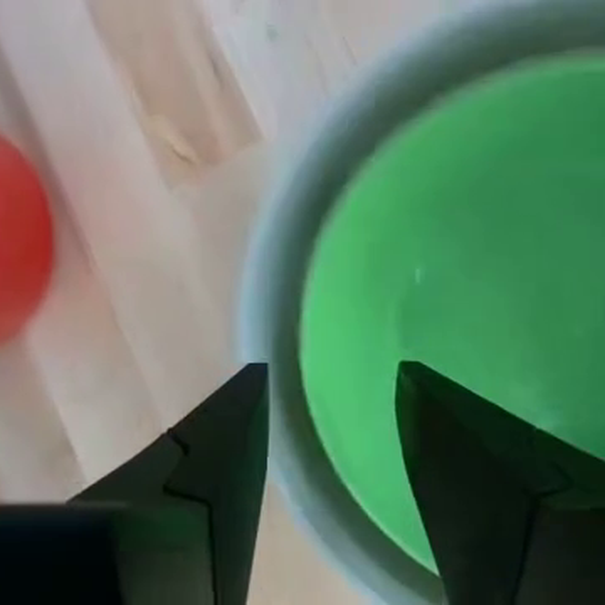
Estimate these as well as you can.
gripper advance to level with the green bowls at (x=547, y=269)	5.2 cm.
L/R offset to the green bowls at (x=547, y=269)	Right: 6.1 cm.
